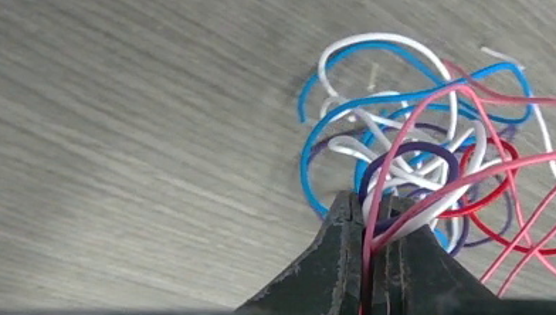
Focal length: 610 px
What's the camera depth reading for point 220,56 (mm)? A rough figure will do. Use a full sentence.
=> The depth at point 220,56 is 212 mm.
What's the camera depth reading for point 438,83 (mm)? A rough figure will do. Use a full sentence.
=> The depth at point 438,83 is 243 mm.
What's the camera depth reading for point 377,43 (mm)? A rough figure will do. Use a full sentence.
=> The depth at point 377,43 is 229 mm.
